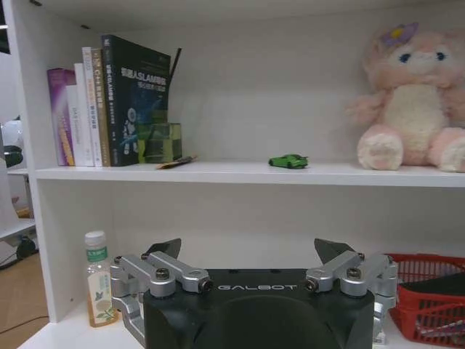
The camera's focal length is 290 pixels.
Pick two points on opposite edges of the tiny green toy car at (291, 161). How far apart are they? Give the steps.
True span: about 7.5 cm
Opposite edges: (269, 161), (307, 161)
Span in the image = 307 - 269 = 38 px
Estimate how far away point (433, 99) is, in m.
0.514
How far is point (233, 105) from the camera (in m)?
0.707
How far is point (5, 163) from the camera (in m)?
2.461
